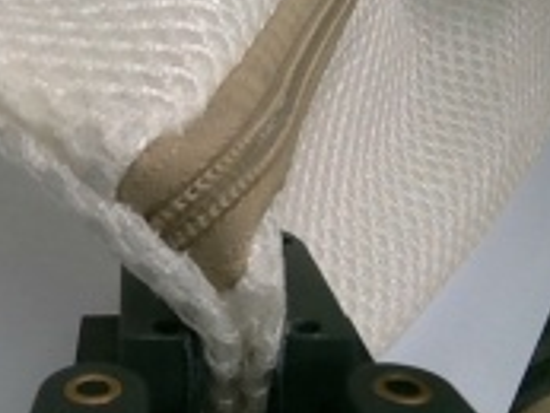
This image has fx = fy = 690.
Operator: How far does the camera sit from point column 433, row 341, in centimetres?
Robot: ~14.4 centimetres
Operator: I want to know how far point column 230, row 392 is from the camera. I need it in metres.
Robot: ~0.077 metres
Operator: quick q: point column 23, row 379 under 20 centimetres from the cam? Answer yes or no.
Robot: yes
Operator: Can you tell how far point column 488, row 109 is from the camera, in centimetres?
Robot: ~17.9 centimetres
